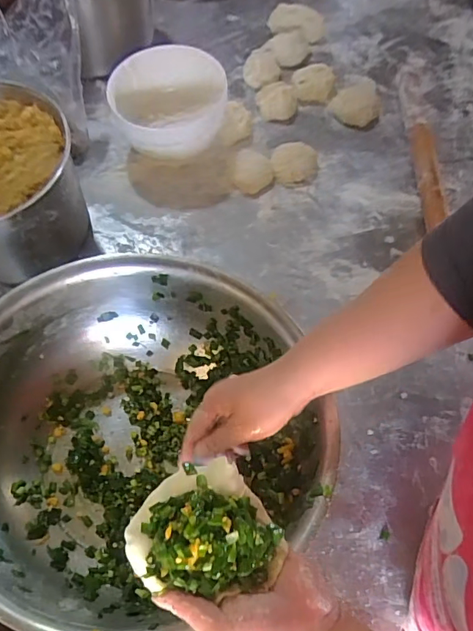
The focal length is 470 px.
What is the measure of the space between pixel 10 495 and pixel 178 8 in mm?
853

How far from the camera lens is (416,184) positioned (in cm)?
75.3

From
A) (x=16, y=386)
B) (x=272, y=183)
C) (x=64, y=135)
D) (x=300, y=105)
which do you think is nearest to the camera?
(x=16, y=386)

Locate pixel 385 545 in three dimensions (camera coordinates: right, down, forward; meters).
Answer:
(0.163, 0.251, 0.462)

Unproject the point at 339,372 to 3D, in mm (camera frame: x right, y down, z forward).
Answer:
(86, 54, 396)

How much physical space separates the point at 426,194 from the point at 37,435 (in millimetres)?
602

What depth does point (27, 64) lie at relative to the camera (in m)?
0.710

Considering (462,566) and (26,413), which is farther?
(26,413)

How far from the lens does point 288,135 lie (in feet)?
2.695

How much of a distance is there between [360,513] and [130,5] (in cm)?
78.5

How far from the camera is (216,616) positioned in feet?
0.881

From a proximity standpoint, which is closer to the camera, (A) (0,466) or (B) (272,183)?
(A) (0,466)

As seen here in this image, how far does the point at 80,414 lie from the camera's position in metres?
0.538

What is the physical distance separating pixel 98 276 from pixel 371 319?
29.4cm

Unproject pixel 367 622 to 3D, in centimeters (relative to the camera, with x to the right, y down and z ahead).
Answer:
(13.8, 31.7, 41.9)

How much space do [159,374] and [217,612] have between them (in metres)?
0.337

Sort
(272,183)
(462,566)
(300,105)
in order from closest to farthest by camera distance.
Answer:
1. (462,566)
2. (272,183)
3. (300,105)

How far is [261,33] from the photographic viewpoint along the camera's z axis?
957 millimetres

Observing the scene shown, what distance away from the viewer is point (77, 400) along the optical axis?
21.42 inches

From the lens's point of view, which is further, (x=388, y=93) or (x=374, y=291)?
(x=388, y=93)

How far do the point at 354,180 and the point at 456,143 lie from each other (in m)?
0.163

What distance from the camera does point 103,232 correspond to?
0.702m

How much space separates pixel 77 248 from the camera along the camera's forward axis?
65.5 centimetres
